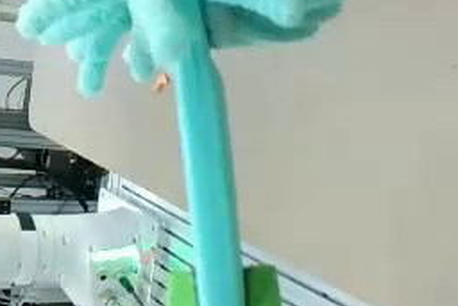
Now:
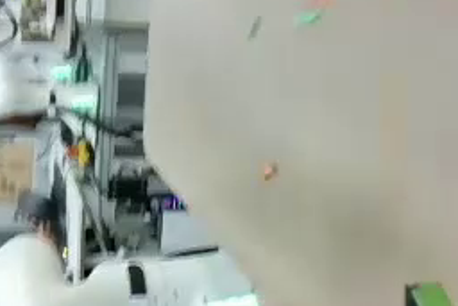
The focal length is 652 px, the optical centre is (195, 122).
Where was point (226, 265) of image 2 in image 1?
[108, 218]
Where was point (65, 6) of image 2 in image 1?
out of view
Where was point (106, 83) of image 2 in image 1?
out of view
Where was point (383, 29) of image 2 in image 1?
out of view
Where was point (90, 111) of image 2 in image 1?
out of view
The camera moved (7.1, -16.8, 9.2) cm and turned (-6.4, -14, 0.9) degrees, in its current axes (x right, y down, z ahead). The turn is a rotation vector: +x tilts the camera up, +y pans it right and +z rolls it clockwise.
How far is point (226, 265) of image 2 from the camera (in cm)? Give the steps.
Match in image 1: (108, 218)
Lens distortion: small
Without the rotation = (108, 218) rotated by (6.4, 14, -0.9) degrees = (269, 144)
Shift in y = 144 − 265 = -121 px
Pixels from centre = 144 − 122 = 22 px
Depth = (focal length × move down − pixels from centre × move ahead) ÷ shift = (652 × (-16.8) − 22 × 9.2) ÷ (-121) = (-10953.6 − 202.4) ÷ (-121) = -11156 ÷ (-121) = 92.2 cm
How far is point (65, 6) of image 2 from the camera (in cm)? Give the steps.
Match in image 1: out of view, so can't triangulate
Estimated depth ≈ 208.6 cm
